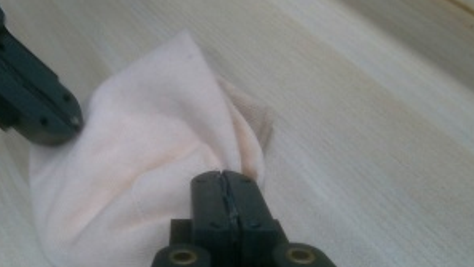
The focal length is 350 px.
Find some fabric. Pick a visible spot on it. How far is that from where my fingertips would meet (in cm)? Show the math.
Where the fingertips would meet: at (214, 202), depth ≈ 11.2 cm
Fabric: at (168, 131), depth ≈ 11.7 cm
Ahead = object depth − fingertip depth = 11.7 − 11.2 = 0.5 cm
Right of the fingertips ≈ -1.5 cm
Down from the fingertips ≈ -2.3 cm
Straight-line distance = √(ahead² + right² + down²) = √(0.5² + (-1.5)² + (-2.3)²) = 2.8 cm
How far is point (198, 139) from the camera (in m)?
0.113
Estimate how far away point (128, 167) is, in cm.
11.5
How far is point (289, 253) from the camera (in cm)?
7.1
